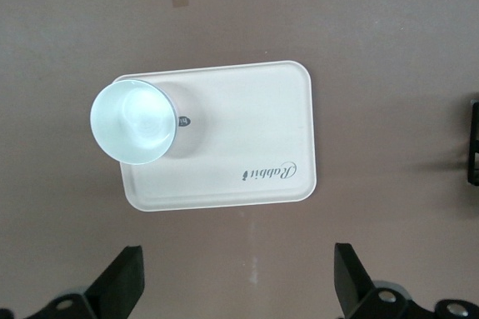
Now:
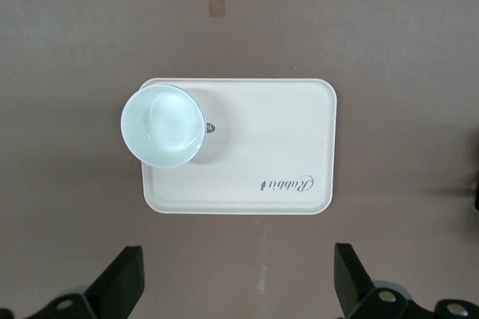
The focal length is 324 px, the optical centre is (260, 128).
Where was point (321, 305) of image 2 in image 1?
[317, 294]
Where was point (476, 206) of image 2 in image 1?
[468, 180]
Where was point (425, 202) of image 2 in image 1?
[414, 180]
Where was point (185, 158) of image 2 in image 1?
[160, 153]
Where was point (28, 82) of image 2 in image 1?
[0, 91]
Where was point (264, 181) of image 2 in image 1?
[246, 171]
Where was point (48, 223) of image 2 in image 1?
[35, 231]
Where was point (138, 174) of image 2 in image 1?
[118, 175]
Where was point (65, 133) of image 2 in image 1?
[42, 139]
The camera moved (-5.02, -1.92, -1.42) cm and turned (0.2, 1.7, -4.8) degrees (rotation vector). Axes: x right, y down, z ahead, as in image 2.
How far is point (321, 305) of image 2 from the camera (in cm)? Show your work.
Same point in image 1: (317, 294)
Lens distortion: small
Without the rotation = (317, 294) rotated by (-0.2, -1.7, 4.8) degrees = (293, 299)
Disparity in x = 293 - 321 = -28 px
Pixels from centre = 293 - 260 = 33 px
Depth = (focal length * move right - pixels from centre * move ahead) / disparity = (324 * (-5.02) - 33 * (-1.42)) / (-28) = (-1626.48 - (-46.86)) / (-28) = -1579.62 / (-28) = 56.4 cm
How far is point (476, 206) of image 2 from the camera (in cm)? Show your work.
Same point in image 1: (468, 180)
Lens distortion: small
Without the rotation = (468, 180) rotated by (-0.2, -1.7, 4.8) degrees = (450, 197)
Disparity in x = 450 - 476 = -26 px
Pixels from centre = 450 - 260 = 190 px
Depth = (focal length * move right - pixels from centre * move ahead) / disparity = (324 * (-5.02) - 190 * (-1.42)) / (-26) = (-1626.48 - (-269.8)) / (-26) = -1356.68 / (-26) = 52.2 cm
